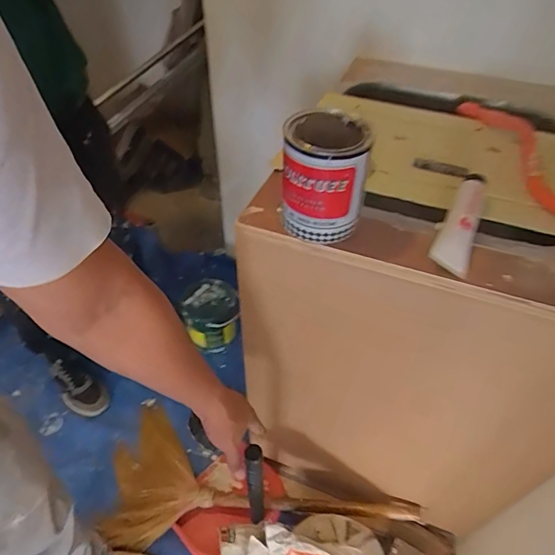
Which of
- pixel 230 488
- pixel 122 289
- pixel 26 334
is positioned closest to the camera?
pixel 122 289

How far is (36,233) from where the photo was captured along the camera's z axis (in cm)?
25.3

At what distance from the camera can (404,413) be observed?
0.74 meters

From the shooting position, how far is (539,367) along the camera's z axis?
1.768ft

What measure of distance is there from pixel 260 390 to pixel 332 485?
415mm

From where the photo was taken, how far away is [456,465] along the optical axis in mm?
774

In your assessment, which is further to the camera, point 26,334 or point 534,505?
point 26,334

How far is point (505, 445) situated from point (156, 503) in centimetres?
85.0

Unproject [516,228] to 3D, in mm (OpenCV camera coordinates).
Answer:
(312, -63, 541)

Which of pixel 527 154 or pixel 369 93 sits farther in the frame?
pixel 369 93

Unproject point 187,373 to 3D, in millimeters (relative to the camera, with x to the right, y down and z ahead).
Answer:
(-96, 102, 444)

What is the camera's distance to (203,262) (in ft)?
5.93

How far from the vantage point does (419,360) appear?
63.5 cm

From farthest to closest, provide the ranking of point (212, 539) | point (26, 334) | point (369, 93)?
1. point (26, 334)
2. point (212, 539)
3. point (369, 93)

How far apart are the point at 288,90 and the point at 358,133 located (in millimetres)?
759

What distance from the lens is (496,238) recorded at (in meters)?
0.53

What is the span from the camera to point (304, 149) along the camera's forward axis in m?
0.44

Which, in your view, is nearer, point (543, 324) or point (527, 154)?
point (543, 324)

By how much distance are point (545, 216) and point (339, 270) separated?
0.927ft

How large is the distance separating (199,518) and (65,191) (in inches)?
40.13

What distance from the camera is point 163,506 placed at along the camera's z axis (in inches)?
41.99

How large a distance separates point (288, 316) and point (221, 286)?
2.423 ft

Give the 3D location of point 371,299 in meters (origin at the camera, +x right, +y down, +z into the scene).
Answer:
(0.129, 0.030, 0.572)
